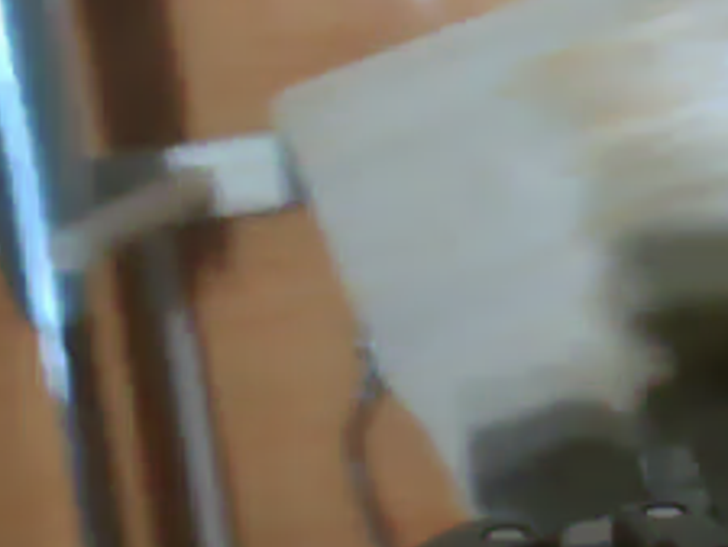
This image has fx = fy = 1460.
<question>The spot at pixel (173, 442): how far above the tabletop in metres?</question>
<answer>0.000 m</answer>
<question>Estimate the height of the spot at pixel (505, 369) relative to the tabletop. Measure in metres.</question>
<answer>0.017 m</answer>
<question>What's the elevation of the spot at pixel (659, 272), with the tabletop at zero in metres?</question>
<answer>0.018 m</answer>
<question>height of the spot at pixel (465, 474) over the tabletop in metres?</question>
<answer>0.015 m</answer>
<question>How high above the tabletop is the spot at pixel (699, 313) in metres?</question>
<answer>0.019 m</answer>
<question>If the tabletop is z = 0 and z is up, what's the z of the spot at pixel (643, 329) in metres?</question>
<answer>0.018 m</answer>
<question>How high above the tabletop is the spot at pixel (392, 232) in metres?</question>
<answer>0.017 m</answer>
